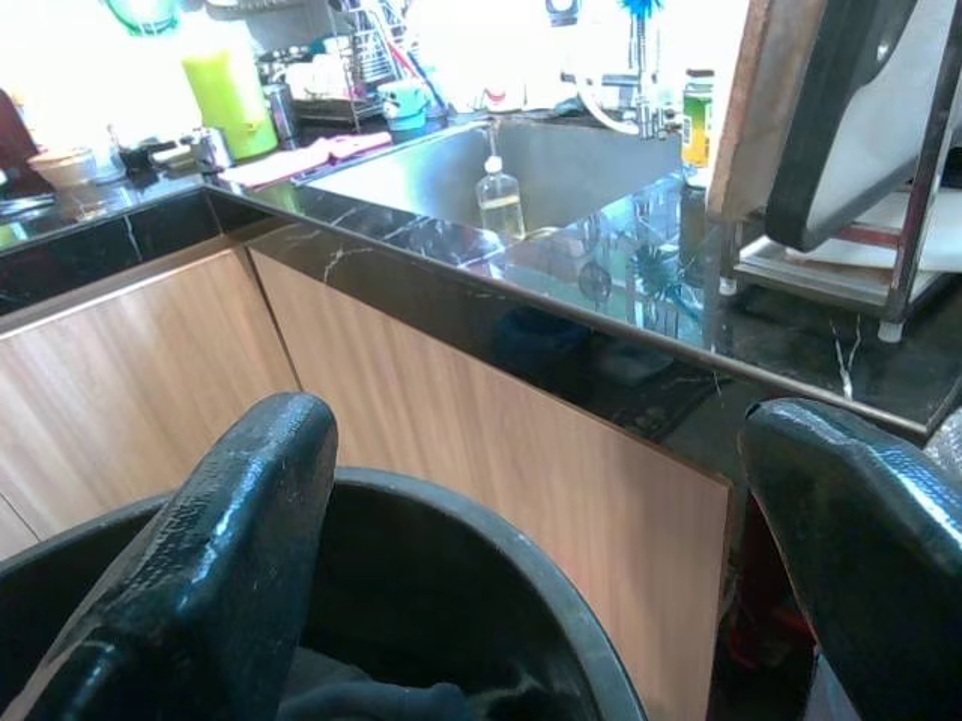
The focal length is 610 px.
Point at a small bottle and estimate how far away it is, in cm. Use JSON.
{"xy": [499, 191], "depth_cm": 121.4}
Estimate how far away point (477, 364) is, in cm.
65.0
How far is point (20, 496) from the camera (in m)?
1.05
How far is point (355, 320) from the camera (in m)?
0.85
